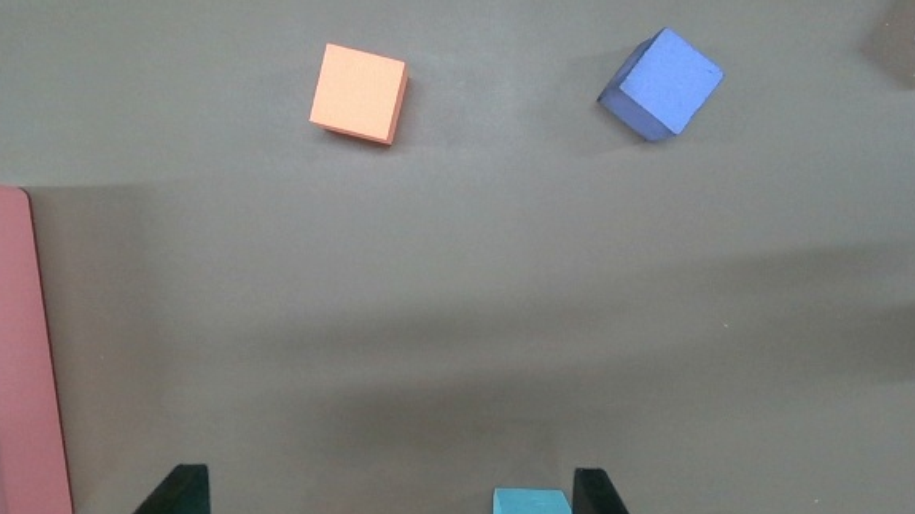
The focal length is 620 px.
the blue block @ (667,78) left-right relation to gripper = right
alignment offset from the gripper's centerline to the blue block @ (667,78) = 18.3 cm to the right and 16.2 cm up
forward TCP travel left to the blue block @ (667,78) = 30.6 cm
